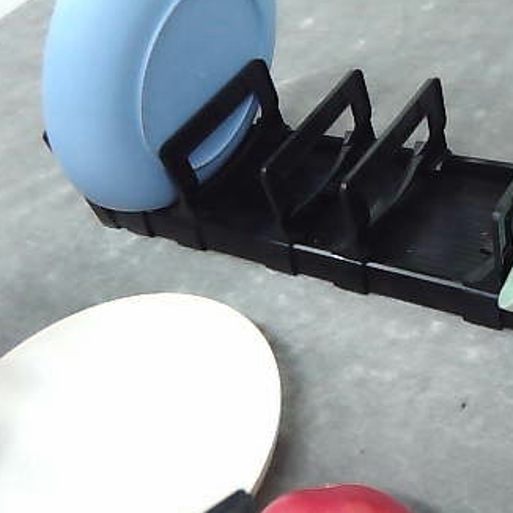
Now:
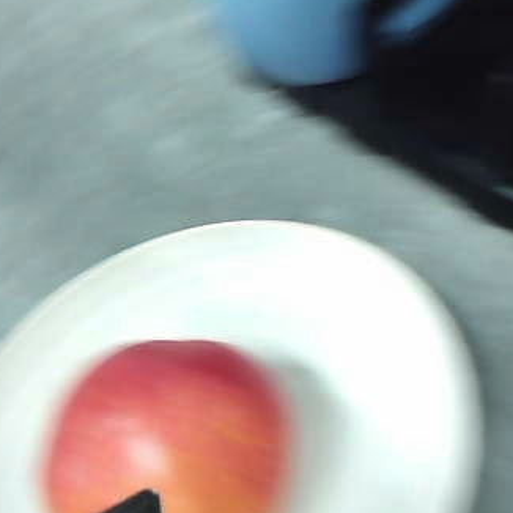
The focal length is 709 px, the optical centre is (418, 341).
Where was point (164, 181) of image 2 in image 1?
[47, 303]
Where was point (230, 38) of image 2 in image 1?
[78, 186]
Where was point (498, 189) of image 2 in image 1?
[283, 247]
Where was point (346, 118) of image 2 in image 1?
[177, 230]
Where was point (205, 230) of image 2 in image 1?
[79, 318]
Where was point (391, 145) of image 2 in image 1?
[210, 240]
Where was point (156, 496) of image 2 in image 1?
on the gripper
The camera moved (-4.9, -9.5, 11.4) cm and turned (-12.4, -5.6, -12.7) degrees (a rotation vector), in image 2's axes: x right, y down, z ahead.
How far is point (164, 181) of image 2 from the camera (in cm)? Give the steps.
Same point in image 1: (47, 303)
Lens distortion: small
With the camera's turn undone = (47, 303) rotated by (12.4, 5.6, 12.7) degrees = (150, 76)
Shift in y = 76 - 181 = -105 px
Pixels from centre = 76 - 341 = -265 px
Depth = (focal length × move down - pixels from centre × move ahead) / shift = (709 × (-9.5) - (-265) × 11.4) / (-105) = (-6735.5 - (-3021)) / (-105) = -3714.5 / (-105) = 35.4 cm
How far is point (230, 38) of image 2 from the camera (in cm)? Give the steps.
Same point in image 1: (78, 186)
Lens distortion: small
With the camera's turn undone = (78, 186) rotated by (12.4, 5.6, 12.7) degrees = (196, -44)
Shift in y = -44 - 38 = -82 px
Pixels from centre = -44 - 341 = -385 px
Depth = (focal length × move down - pixels from centre × move ahead) / shift = (709 × (-9.5) - (-385) × 11.4) / (-82) = (-6735.5 - (-4389)) / (-82) = -2346.5 / (-82) = 28.6 cm
